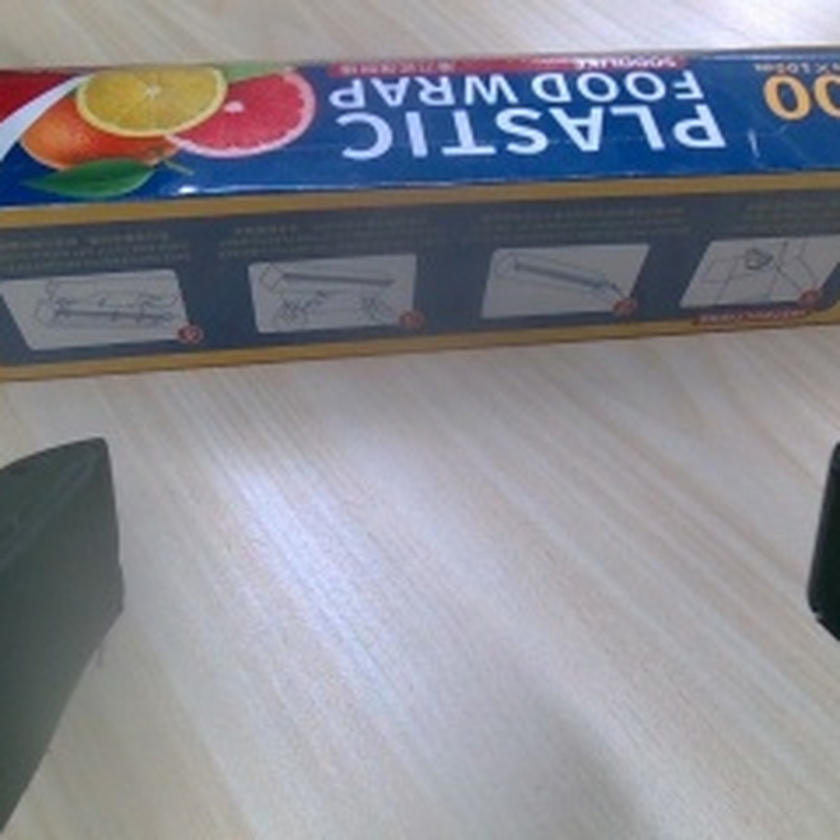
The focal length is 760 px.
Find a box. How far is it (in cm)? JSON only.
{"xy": [355, 194], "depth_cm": 15.2}
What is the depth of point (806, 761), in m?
0.141
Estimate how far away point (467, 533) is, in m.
0.166
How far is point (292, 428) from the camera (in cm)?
18.0
